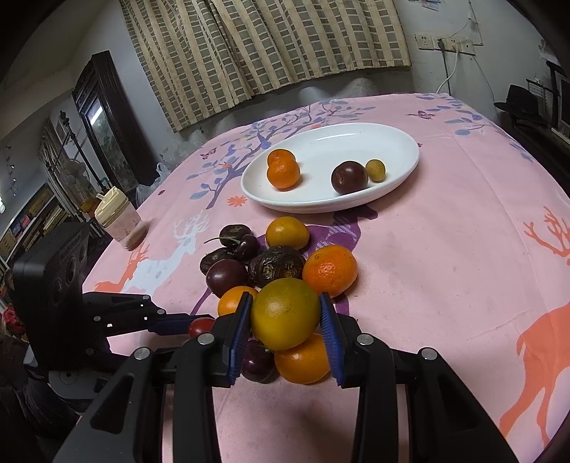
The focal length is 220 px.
Query: Estimate the camera's range to the yellow-green citrus @ (285, 313). (Unit: m) Round it.
Result: roughly 0.10 metres
Query: Could you estimate how far the lidded plastic jar @ (119, 222) is from the camera? (Unit: m) Round it.
Result: roughly 0.33 metres
Query: How far into the scene is the plate @ (321, 207), counting from the camera? (Unit: m) Round it.
Result: roughly 0.21 metres
Query: how far is it the small yellow fruit @ (375, 170) to the lidded plastic jar @ (119, 222)
(Unit: m) Round it.
Result: roughly 0.44 metres
Query: What's the distance between the spot at pixel (414, 365) and the spot at pixel (364, 116)? (Unit: m) Round it.
Result: roughly 0.53 metres
Query: Say the depth of the spot at pixel (280, 166). (Unit: m) Round it.
Result: roughly 0.27 metres
Query: how much deeper in the frame is the small yellow fruit @ (375, 170) than the spot at pixel (414, 365)
(Unit: m) Round it.
Result: roughly 0.17 metres
Query: Where along the depth axis is the spot at pixel (368, 321), counting from the camera? (Unit: m) Round it.
Result: roughly 0.14 metres
